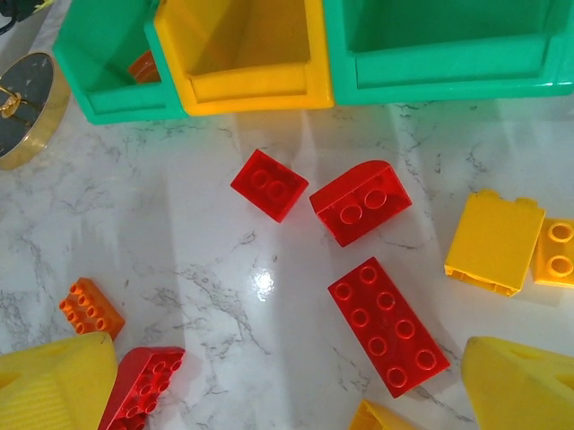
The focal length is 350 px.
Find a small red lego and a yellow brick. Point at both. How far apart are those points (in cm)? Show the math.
Small red lego: at (265, 183), depth ≈ 23.3 cm
Yellow brick: at (493, 245), depth ≈ 15.8 cm
Offset in the image plane ≈ 11.3 cm
Depth offset = 23.3 - 15.8 = 7.5 cm
Straight-line distance = √(offset in the image plane² + depth offset²) = √(11.3² + 7.5²) = 13.6 cm
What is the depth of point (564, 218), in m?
0.18
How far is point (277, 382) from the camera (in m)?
0.21
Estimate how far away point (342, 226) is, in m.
0.20
